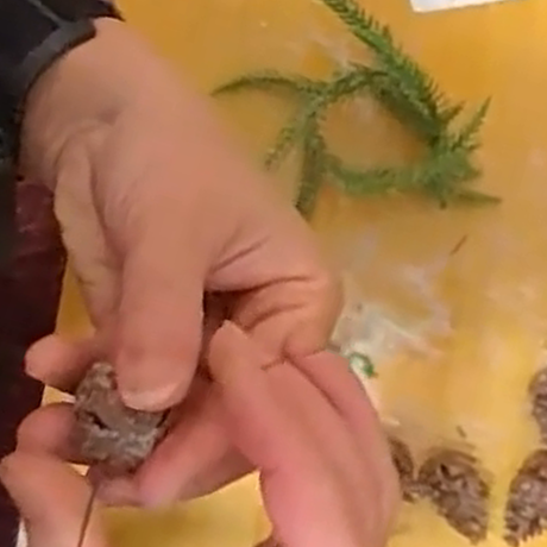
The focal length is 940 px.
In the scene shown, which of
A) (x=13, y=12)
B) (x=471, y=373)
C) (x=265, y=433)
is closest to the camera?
(x=265, y=433)

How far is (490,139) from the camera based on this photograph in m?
0.409

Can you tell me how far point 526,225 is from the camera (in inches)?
15.99

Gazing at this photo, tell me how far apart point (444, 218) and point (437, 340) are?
0.053m

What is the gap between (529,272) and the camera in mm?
404

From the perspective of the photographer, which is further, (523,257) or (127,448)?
(523,257)

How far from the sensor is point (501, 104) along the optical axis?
0.410m

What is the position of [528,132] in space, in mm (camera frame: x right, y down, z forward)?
(112, -62, 410)

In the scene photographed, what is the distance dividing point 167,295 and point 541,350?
239mm

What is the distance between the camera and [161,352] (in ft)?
0.656

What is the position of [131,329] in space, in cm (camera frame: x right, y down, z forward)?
(-3.1, 1.2, 20.3)

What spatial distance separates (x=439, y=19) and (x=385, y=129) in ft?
0.186

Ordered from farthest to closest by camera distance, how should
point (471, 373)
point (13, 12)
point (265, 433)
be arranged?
point (471, 373), point (13, 12), point (265, 433)

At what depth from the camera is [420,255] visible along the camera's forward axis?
15.83 inches

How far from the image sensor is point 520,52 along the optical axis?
0.415 m

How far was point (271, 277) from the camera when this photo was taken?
0.237 metres

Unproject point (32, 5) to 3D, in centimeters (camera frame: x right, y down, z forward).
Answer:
(-7.1, -7.9, 27.1)

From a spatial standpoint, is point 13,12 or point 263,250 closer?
point 263,250

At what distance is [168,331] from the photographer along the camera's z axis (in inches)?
7.97

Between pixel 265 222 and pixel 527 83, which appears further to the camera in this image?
pixel 527 83

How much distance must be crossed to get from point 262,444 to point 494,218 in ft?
0.818

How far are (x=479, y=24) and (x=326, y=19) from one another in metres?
0.070

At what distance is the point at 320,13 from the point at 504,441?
200 millimetres
